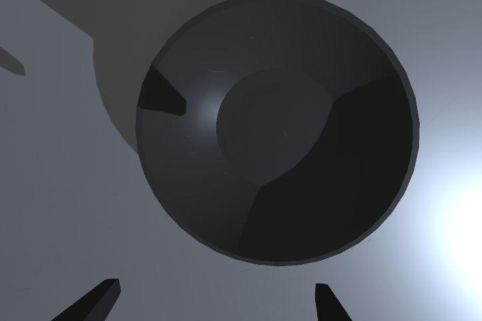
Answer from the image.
Along the tool axis, the bowl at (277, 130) sits beyond the tool tip by 85 mm.
The straight-line distance between the gripper tips and point (181, 121) is 94 mm.
The TCP must translate sideways to align with point (188, 190), by 29 mm left.
Measured from the fingertips, point (216, 228) is 64 mm away.
To be level with point (188, 190), the gripper must still advance 67 mm.
To aim the arm at the bowl, jog it 23 mm right and 41 mm up.
